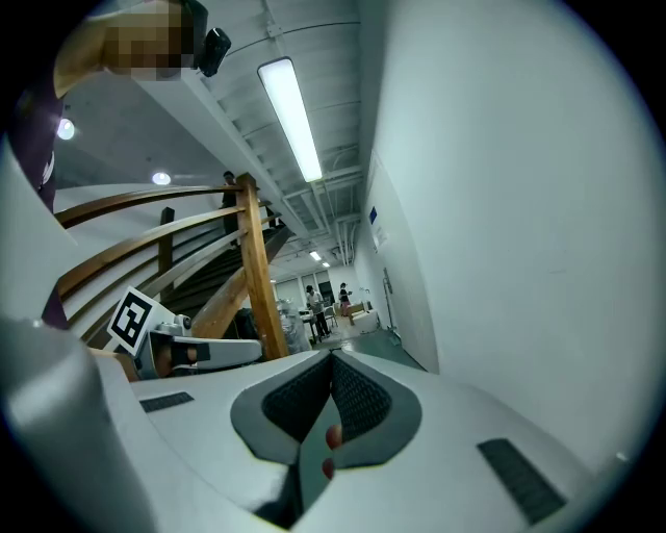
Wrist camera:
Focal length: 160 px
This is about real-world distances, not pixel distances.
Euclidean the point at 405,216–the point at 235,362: 1296 mm
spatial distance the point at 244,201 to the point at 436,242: 1638 mm
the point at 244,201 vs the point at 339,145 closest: the point at 244,201
